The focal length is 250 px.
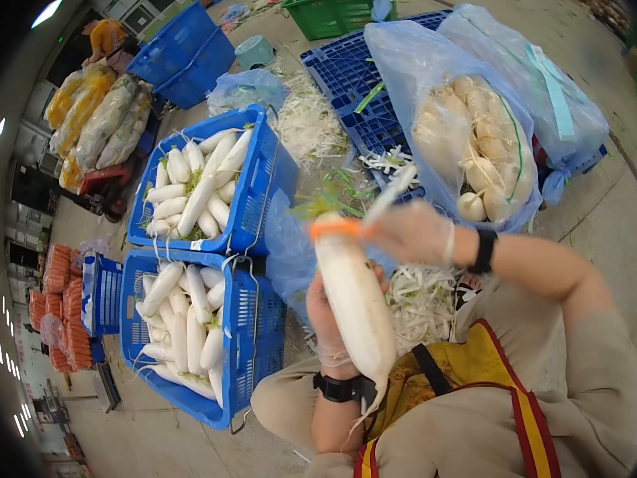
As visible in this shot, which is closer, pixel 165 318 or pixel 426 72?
pixel 426 72

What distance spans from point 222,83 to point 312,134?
0.593 metres

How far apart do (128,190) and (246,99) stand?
1727 mm

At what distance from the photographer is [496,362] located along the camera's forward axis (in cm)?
27.8

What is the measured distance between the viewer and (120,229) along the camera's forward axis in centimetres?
168.3

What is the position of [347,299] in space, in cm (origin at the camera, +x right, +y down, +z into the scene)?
(3.1, 6.6, 26.2)

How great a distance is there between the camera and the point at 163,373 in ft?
2.081

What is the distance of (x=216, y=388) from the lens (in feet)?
1.851

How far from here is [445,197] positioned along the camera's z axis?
535mm

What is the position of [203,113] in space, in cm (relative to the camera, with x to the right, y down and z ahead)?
(-94.1, -100.7, 162.4)

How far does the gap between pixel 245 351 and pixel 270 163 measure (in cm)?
55.2

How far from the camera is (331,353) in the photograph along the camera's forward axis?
28.3 centimetres

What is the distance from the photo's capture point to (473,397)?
0.182 m

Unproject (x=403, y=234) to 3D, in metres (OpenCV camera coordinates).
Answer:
(0.097, -0.005, 0.269)

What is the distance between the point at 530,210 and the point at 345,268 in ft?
1.557

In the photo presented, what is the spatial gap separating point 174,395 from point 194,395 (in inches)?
2.92

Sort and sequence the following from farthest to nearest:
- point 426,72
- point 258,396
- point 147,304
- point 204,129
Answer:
point 204,129, point 147,304, point 426,72, point 258,396

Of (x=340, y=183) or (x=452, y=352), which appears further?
(x=340, y=183)

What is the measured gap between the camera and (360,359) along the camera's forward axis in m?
0.241

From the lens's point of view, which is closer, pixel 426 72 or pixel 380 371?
pixel 380 371

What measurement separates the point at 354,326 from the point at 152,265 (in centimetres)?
97.4

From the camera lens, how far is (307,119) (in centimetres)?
102.7

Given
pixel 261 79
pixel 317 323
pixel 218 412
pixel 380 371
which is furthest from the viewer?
pixel 261 79
